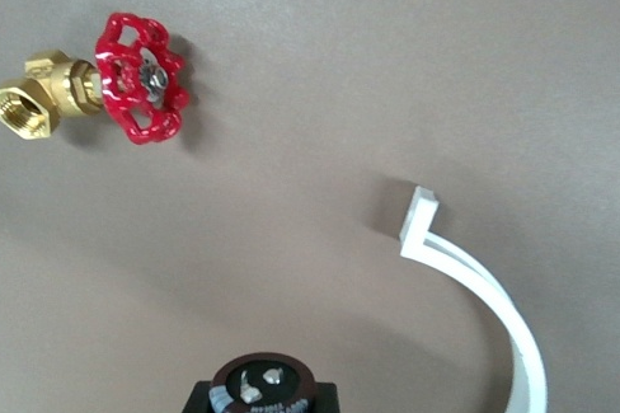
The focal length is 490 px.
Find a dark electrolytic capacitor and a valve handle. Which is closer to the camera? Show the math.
Dark electrolytic capacitor: at (263, 392), depth ≈ 13.9 cm
Valve handle: at (140, 70), depth ≈ 18.7 cm
Compare the depths: 13.9 < 18.7
Closer: dark electrolytic capacitor
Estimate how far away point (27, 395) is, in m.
0.29
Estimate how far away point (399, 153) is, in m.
0.22
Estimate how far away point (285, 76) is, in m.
0.22
